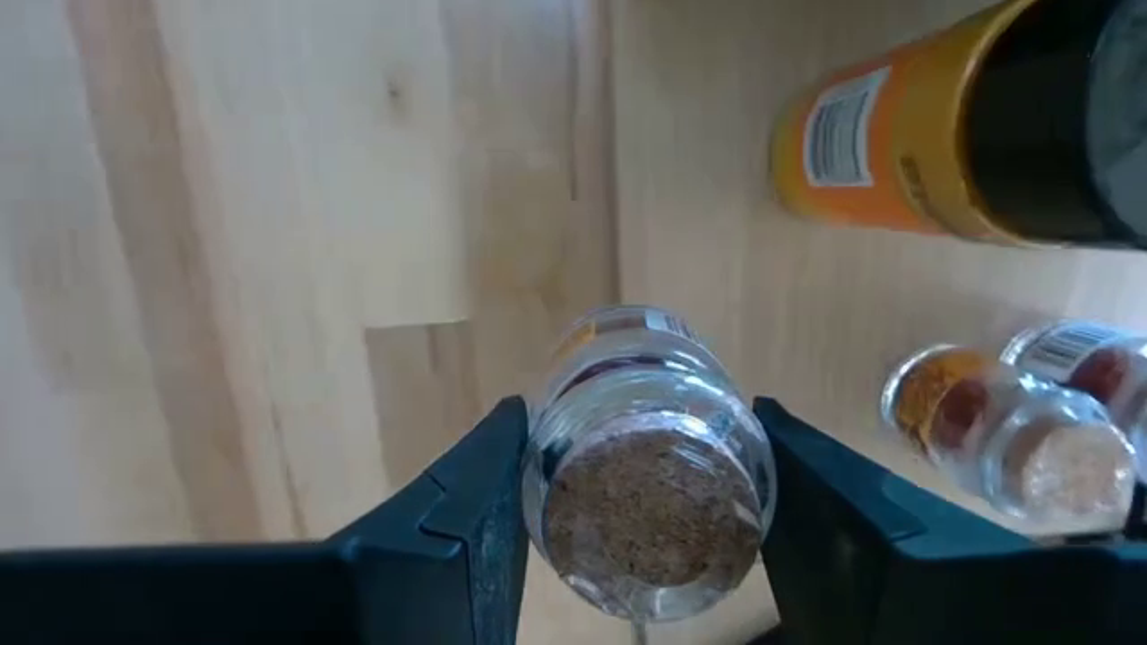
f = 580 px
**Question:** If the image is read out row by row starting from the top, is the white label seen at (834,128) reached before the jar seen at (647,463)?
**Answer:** yes

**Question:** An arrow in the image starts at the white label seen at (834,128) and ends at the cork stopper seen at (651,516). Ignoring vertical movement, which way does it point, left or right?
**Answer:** left

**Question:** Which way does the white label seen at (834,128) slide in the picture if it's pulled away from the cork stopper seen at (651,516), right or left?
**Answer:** right

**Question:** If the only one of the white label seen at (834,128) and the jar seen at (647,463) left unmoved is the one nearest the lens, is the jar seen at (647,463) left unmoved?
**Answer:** yes

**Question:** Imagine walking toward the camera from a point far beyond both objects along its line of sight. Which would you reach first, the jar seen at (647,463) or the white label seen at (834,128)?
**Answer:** the white label

